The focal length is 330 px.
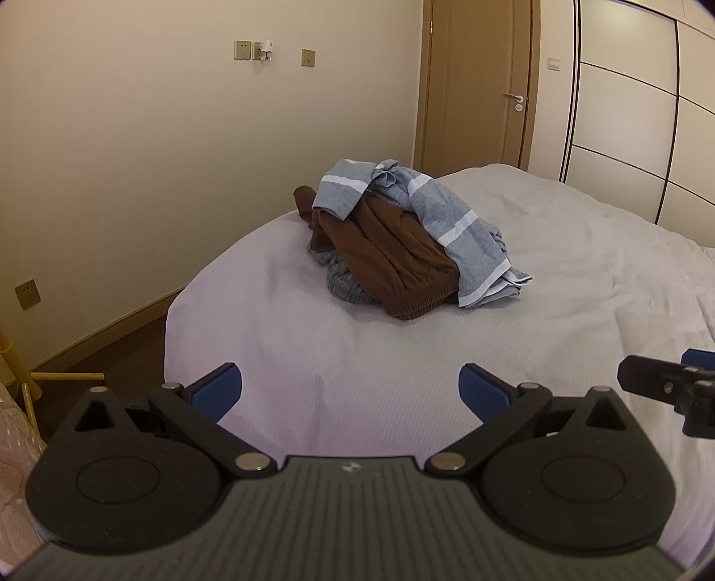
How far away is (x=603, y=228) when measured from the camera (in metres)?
0.720

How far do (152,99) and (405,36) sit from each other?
6.123 ft

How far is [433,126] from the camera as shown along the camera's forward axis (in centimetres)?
237.2

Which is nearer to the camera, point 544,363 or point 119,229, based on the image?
point 544,363

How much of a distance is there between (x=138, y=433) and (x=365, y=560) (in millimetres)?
57

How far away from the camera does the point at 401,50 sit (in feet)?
6.247

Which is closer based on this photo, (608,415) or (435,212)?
(608,415)

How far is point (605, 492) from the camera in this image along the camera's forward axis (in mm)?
40

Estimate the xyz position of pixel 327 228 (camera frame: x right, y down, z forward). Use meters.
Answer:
(-0.027, -0.062, 0.347)

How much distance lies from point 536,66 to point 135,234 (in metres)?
2.583

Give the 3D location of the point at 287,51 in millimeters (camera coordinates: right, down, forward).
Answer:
(-307, -1085, 1233)

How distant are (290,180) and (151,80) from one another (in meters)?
0.877

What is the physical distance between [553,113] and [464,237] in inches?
89.06

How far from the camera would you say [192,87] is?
980 mm

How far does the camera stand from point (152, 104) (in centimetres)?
88.6

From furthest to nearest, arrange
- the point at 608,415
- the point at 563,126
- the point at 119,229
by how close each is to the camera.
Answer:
the point at 563,126, the point at 119,229, the point at 608,415

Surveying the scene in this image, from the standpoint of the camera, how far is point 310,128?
1.562 meters

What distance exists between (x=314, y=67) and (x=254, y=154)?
56.6 cm

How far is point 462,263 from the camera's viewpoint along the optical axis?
0.319 meters

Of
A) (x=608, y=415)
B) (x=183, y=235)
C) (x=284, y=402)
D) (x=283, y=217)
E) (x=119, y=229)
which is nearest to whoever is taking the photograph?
(x=608, y=415)

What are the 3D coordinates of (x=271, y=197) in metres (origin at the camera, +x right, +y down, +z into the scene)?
(-0.399, -0.433, 1.534)

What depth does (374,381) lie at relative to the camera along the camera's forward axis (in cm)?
26.6

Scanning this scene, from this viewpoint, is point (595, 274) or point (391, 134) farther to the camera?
point (391, 134)
